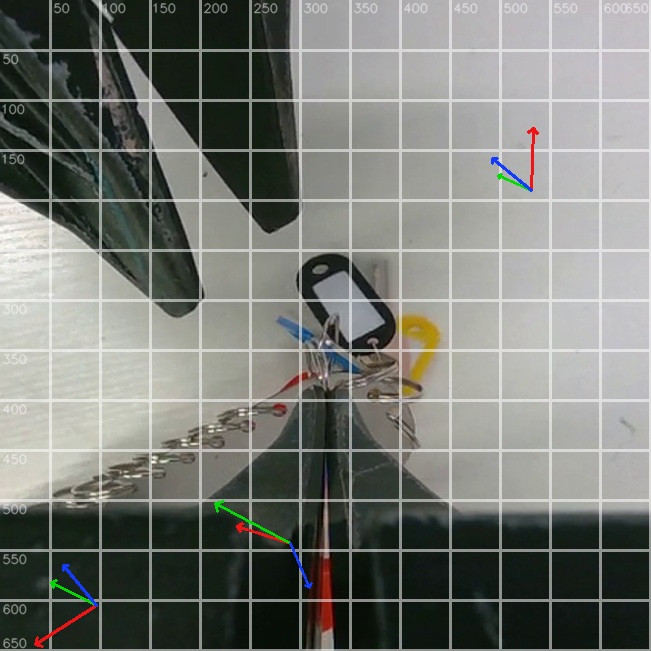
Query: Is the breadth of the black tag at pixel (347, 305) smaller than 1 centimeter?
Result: No
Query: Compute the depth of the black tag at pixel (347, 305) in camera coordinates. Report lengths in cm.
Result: ~20.4 centimeters
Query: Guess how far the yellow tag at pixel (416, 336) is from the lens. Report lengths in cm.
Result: ~23.1 centimeters
